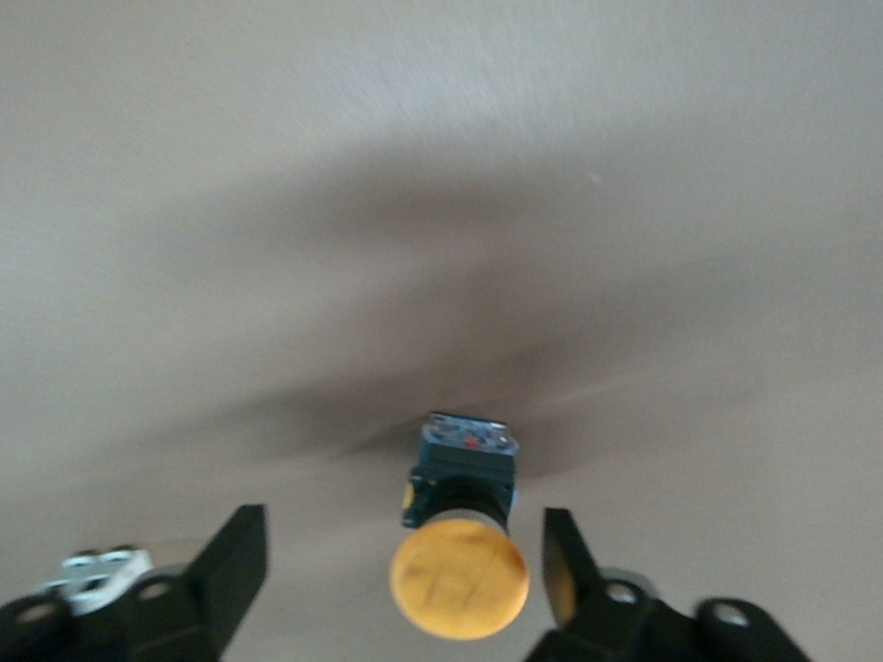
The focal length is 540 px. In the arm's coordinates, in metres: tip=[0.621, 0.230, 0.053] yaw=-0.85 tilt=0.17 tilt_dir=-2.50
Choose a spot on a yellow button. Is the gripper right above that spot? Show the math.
Yellow button: pixel (461, 571)
Going straight down, the gripper lands at: (409, 527)
Offset right in the picture ≈ 0.016 m
Offset up in the picture ≈ 0.000 m
Picture right, in the arm's axes = (cos(yaw), sin(yaw)) = (cos(-0.85), sin(-0.85)) = (0.660, -0.751)
Picture up, in the arm's axes = (-sin(yaw), cos(yaw)) = (0.751, 0.660)
Move = offset right * picture right + offset up * picture up = 0.016 * (0.660, -0.751) + 0.000 * (0.751, 0.660) = (0.011, -0.012) m
Goal = tip + move = (0.621, 0.230) + (0.011, -0.012) = (0.632, 0.218) m
Distance to move = sqrt(0.011^2 + (-0.012)^2) = 0.016 m
Lined up (within 0.02 m)? 0.016 < 0.02, so yes
